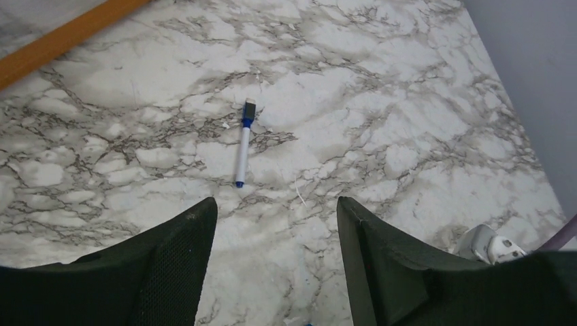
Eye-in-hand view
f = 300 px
What's the range from the camera to the spot at (147,267)? about 7.5 cm
Going by depth from the camera, is the spot at (173,242) the nearer one relative to the spot at (498,25)? yes
Find the depth of the spot at (463,223). about 45.3 cm
Is the camera closer to the spot at (154,81) than to the spot at (250,53)? yes
